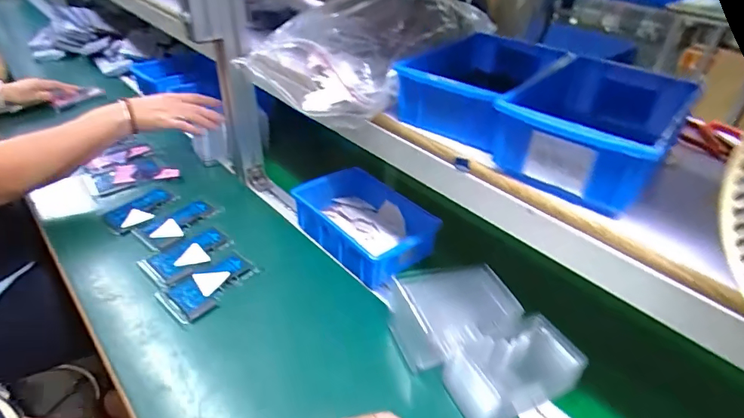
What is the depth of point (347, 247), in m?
0.631
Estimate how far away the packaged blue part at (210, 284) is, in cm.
59.1
